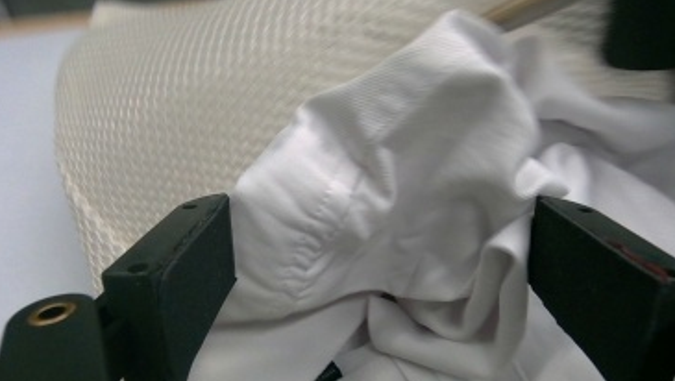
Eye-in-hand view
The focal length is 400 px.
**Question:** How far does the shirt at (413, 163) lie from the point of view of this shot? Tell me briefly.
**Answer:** 9.6cm from the camera.

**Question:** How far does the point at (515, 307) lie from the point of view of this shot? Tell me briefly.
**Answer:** 9.6cm from the camera.

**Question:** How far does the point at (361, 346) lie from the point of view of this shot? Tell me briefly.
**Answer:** 12.6cm from the camera.

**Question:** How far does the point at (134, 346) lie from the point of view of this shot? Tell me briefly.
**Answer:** 6.3cm from the camera.

